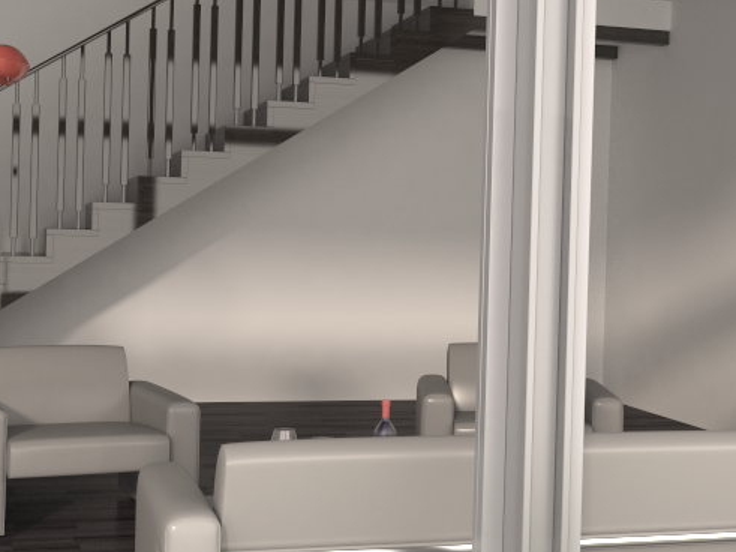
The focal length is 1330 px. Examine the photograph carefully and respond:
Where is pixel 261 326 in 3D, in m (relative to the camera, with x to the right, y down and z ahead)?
(-0.78, 0.37, 9.85)

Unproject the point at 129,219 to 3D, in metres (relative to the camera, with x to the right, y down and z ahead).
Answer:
(-1.52, -0.36, 8.60)

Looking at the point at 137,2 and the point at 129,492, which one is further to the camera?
the point at 137,2

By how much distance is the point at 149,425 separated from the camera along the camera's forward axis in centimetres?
590

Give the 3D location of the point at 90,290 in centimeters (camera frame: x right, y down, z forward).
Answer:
(-196, 10, 953)

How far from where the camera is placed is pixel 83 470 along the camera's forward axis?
214 inches

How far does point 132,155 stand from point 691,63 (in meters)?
4.01

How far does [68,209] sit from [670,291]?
14.1ft

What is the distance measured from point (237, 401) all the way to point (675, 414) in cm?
317

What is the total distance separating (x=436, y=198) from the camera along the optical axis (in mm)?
10133

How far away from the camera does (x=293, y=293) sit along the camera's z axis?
9890 millimetres

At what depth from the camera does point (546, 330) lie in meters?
3.18

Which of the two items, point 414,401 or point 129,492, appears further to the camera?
point 414,401

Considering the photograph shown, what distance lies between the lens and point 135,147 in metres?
9.57

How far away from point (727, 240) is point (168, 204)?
366cm

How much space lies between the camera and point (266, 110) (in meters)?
8.82

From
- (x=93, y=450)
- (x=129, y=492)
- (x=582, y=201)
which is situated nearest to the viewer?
(x=582, y=201)

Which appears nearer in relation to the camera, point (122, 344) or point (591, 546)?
point (591, 546)

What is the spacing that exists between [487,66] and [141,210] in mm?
5643

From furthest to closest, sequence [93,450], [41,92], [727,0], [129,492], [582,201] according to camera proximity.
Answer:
[41,92] > [727,0] > [129,492] > [93,450] > [582,201]

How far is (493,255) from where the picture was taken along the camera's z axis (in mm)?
3221

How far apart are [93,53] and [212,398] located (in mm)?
2607

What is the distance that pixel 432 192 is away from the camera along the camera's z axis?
33.2 feet
